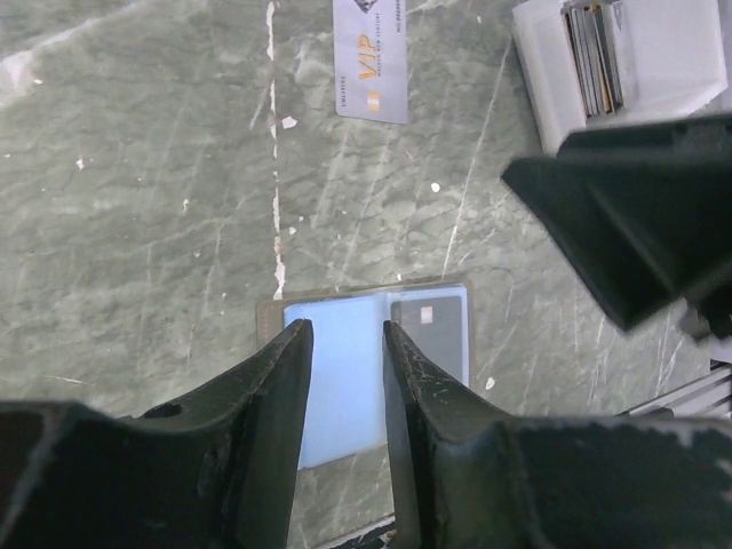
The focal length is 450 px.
Q1. Which of these is closer to the viewer: point (x=633, y=285) or point (x=581, y=36)?
A1. Point (x=633, y=285)

Q2. How far away does point (x=299, y=66) sit from the point where this was shot?
A2. 9.9 inches

Q3. Point (x=641, y=126) — depth?
A3. 7.9 inches

Q4. Please estimate how far point (x=641, y=126) lies from point (x=352, y=45).
A4. 6.5 inches

Q5. At what distance from the camera does point (x=352, y=45) appear?
A5. 10.6 inches

